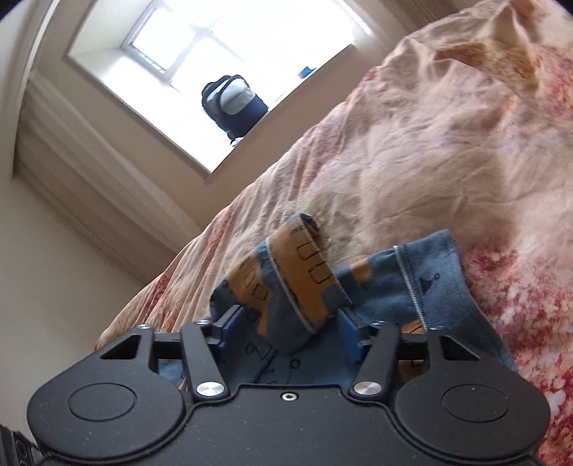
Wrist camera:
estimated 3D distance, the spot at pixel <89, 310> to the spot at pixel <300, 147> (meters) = 2.314
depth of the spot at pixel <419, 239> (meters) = 0.140
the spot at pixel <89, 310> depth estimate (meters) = 1.760
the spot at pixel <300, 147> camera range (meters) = 0.396
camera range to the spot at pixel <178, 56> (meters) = 1.788
